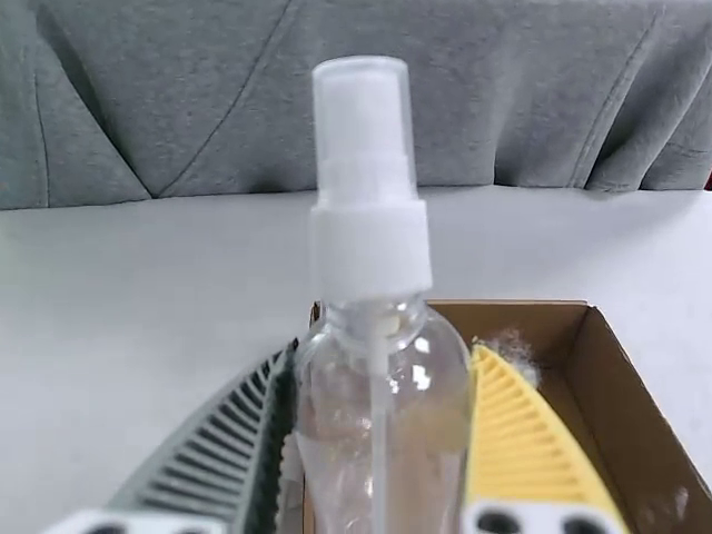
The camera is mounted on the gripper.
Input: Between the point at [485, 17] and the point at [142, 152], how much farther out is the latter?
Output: The distance from the camera to the point at [142, 152] exceeds that to the point at [485, 17] by 0.061m.
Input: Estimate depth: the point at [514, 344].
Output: The estimated depth of the point at [514, 344] from the camera is 0.312m.
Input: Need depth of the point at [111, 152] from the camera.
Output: The point at [111, 152] is at a depth of 0.435m.
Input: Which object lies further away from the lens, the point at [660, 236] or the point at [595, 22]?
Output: Of the two, the point at [660, 236] and the point at [595, 22], the farther is the point at [660, 236].
